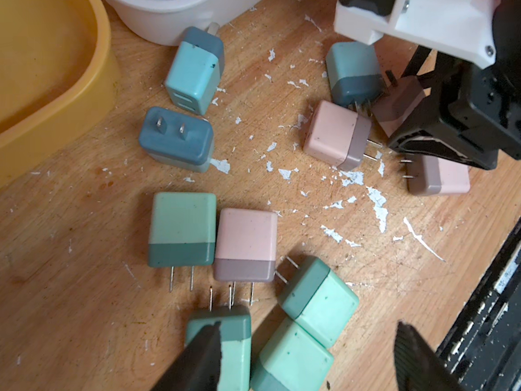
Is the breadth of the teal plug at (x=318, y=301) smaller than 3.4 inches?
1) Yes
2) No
1) Yes
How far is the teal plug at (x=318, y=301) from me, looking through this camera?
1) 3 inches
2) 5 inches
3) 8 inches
3) 8 inches
